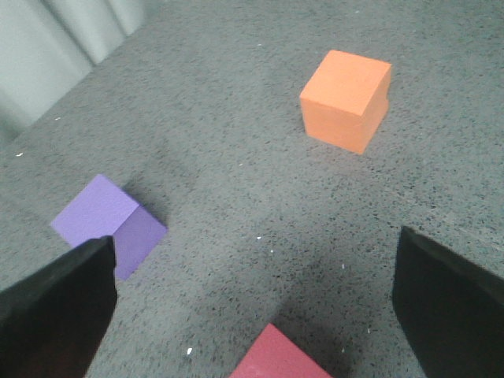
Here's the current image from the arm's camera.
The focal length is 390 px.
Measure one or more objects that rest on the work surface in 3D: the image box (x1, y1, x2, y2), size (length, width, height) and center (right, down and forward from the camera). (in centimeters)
1. orange cube: [300, 50, 391, 154], [6.3, 6.1, 6.3], [8.9, -7.7, 35.8] cm

